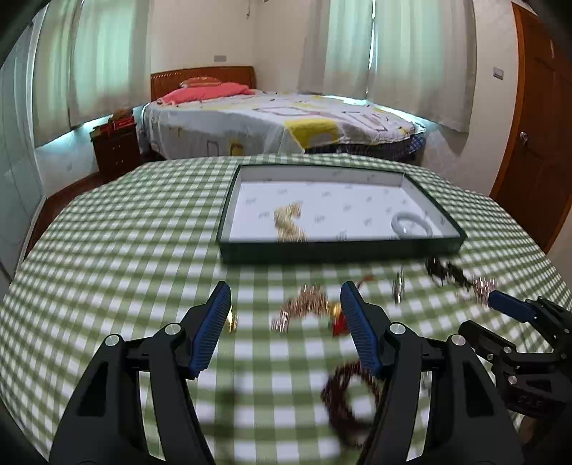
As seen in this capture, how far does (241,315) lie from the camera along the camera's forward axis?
0.605ft

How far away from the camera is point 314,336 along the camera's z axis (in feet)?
0.561

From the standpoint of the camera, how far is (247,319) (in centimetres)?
18.2

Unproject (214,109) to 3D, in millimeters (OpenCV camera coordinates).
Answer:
(-303, -509, 791)

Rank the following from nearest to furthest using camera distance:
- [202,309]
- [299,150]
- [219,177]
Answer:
[202,309] < [219,177] < [299,150]

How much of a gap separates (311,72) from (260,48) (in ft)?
3.374

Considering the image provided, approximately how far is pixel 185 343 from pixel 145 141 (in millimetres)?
2439

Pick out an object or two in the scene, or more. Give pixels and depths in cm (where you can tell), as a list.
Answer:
- round table (125, 250): 23.5 cm
- bed (279, 125): 55.8 cm
- pearl necklace (289, 224)
- white bangle (411, 225)
- dark bead bracelet (352, 393)
- dark-rimmed tray (340, 249): 22.5 cm

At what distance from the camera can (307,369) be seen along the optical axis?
0.481 feet

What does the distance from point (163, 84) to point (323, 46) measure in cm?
166.7

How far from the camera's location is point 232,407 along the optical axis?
0.117m

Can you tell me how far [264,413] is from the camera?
0.380 feet

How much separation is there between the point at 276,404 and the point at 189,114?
1184 mm

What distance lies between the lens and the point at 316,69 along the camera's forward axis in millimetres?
1713

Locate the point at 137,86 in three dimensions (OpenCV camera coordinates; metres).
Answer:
(-1.481, -1.432, 1.448)

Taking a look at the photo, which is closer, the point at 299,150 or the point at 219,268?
the point at 219,268

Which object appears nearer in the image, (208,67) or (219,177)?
(219,177)

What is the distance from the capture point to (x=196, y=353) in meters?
0.066
